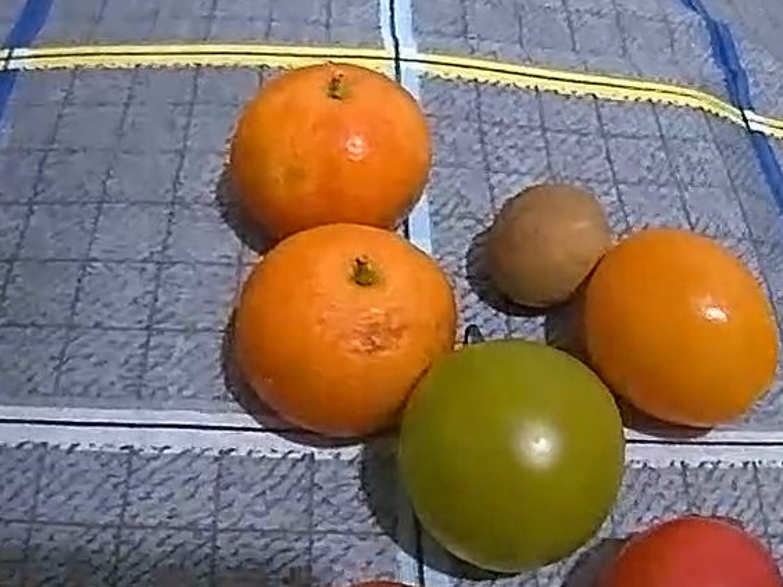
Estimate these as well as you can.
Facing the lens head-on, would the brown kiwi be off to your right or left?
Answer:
left
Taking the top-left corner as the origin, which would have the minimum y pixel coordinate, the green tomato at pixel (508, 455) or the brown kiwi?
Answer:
the brown kiwi
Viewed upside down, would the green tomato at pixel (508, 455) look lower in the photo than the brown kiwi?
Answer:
no
